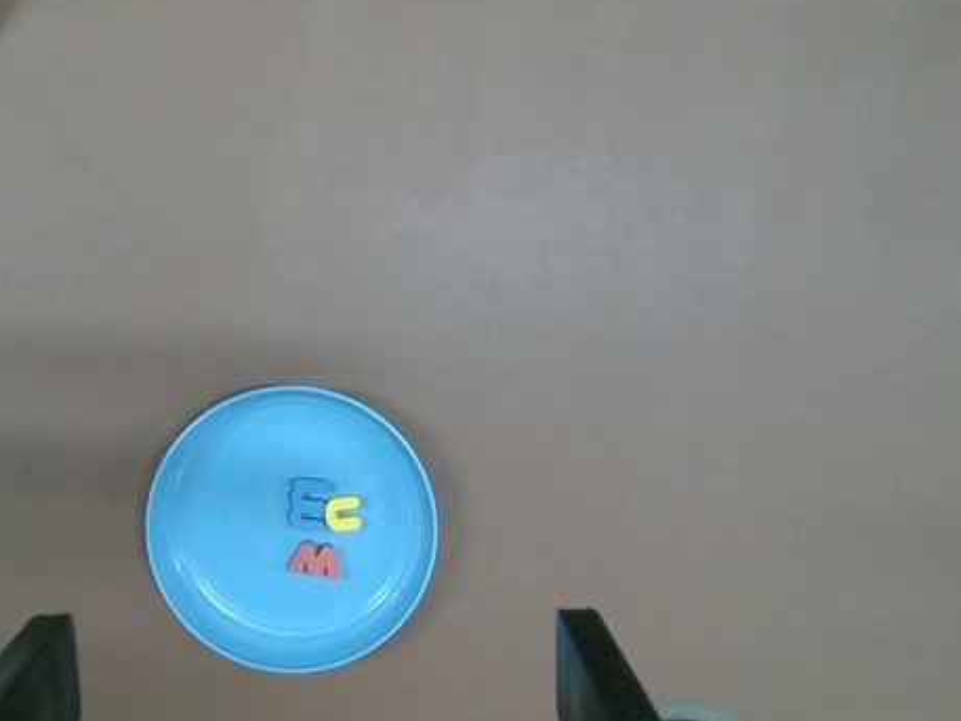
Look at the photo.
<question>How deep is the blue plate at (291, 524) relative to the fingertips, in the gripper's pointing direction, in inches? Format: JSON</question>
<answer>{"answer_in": 15.4}</answer>
